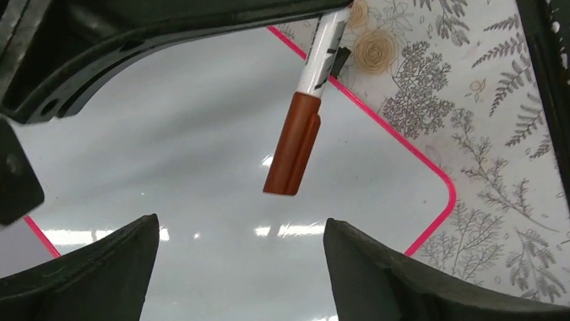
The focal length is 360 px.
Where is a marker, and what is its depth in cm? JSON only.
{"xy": [301, 127], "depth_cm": 13.4}
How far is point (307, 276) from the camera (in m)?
0.309
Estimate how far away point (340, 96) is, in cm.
34.1
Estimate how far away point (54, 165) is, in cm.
34.2
